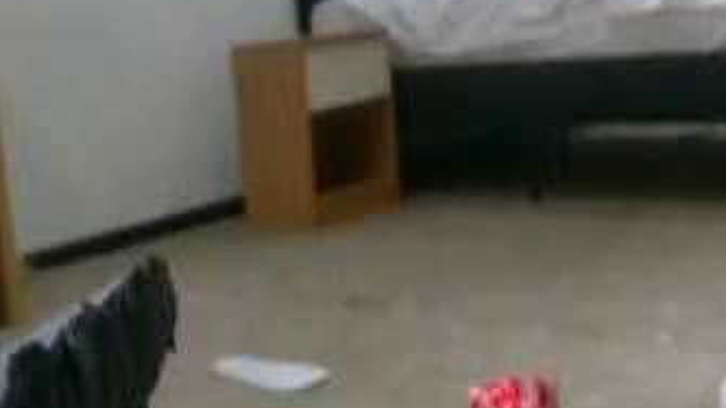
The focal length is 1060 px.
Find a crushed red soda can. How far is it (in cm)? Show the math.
Pixel: (511, 402)
Opposite edges: (469, 404), (557, 404)
Apparent size = 557 - 469 = 88 px
True size: about 13.4 cm
Depth = focal length * true size / apparent size = 1060 * 13.4 / 88 = 161.4 cm
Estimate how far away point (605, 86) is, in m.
3.129
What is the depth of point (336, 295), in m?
2.492
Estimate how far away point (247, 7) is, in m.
3.643
